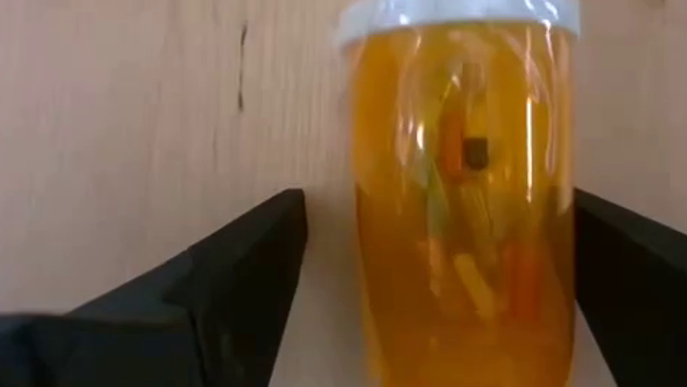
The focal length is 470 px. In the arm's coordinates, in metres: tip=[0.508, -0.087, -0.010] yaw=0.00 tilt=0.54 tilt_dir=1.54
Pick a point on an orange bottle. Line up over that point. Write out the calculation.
Orange bottle: pixel (459, 184)
Where the gripper would land: (437, 212)
Gap right in the picture ~ 0.001 m
Gap up in the picture ~ 0.004 m
Picture right, in the arm's axes = (cos(yaw), sin(yaw)) = (cos(0.00), sin(0.00)) = (1.000, 0.000)
Picture up, in the arm's axes = (-sin(yaw), cos(yaw)) = (0.000, 1.000)
Move = gap right * picture right + gap up * picture up = 0.001 * (1.000, 0.000) + 0.004 * (0.000, 1.000) = (0.001, 0.004) m
New position = tip + move = (0.508, -0.087) + (0.001, 0.004) = (0.509, -0.083) m
Distance to move = sqrt(0.001**2 + 0.004**2) = 0.004 m
Lined up before moving (within 0.02 m)? 0.004 < 0.02, so yes
